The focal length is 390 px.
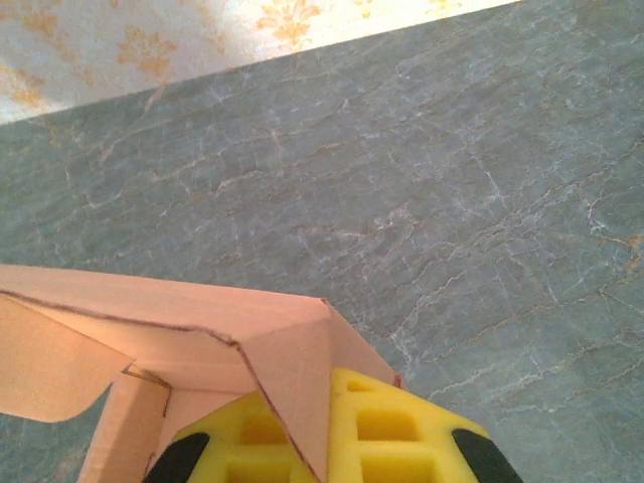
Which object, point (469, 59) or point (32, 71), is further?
point (32, 71)

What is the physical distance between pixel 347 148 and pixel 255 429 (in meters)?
0.266

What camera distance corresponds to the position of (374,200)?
282 millimetres

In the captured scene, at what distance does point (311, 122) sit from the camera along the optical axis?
335 millimetres

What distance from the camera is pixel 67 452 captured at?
0.768ft

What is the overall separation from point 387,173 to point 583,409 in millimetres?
185

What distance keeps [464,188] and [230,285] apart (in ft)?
0.573

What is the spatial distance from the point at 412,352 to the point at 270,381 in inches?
6.96

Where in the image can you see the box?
(292, 377)

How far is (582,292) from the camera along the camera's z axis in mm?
223

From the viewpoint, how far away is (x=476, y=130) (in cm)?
29.7

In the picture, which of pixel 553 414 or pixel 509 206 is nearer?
pixel 553 414

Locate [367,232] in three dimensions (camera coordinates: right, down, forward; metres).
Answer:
(0.029, -0.004, 0.270)

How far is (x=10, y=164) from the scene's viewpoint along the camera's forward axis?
39.0cm

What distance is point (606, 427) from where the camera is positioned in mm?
189

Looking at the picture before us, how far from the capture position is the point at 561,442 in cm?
19.0

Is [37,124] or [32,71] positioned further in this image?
[37,124]

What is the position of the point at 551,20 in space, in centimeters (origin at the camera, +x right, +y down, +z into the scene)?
(19.8, -19.1, 34.2)
